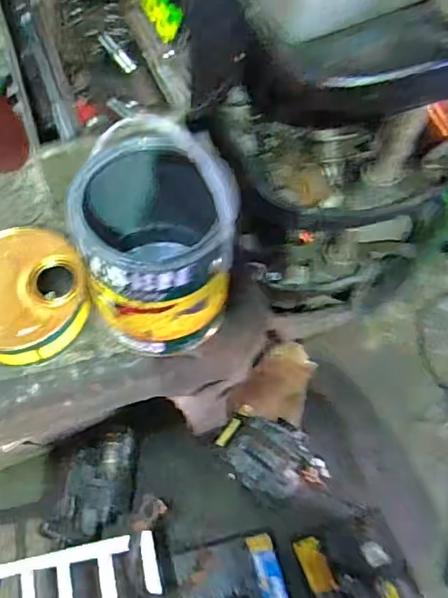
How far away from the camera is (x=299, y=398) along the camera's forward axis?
120.5 centimetres

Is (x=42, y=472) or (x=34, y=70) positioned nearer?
(x=34, y=70)

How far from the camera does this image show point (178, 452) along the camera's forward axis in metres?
1.22

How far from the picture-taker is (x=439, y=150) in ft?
2.45

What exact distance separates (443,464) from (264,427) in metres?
0.37

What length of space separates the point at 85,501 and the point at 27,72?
30.69 inches

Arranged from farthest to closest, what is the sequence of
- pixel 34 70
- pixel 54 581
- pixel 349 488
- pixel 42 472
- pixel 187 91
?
1. pixel 349 488
2. pixel 42 472
3. pixel 54 581
4. pixel 34 70
5. pixel 187 91

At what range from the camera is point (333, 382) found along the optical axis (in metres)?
1.27

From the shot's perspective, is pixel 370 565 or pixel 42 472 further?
pixel 42 472

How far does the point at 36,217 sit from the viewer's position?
30.17 inches

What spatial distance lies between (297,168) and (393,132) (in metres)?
0.13

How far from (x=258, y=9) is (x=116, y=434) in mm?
828

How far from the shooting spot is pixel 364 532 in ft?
3.04

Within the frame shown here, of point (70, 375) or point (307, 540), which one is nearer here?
point (70, 375)

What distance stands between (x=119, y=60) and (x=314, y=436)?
920mm

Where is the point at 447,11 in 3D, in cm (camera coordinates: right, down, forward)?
(20.5, -26.8, 50.0)

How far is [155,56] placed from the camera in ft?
2.31

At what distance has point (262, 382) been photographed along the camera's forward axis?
118.3 cm

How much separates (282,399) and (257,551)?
1.182ft

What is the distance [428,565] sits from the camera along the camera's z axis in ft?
3.76

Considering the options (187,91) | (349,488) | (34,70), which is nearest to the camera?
(187,91)

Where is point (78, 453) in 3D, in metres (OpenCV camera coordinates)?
(-0.290, 0.300, 1.046)

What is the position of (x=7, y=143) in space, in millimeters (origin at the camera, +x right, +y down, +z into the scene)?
(-321, -232, 736)
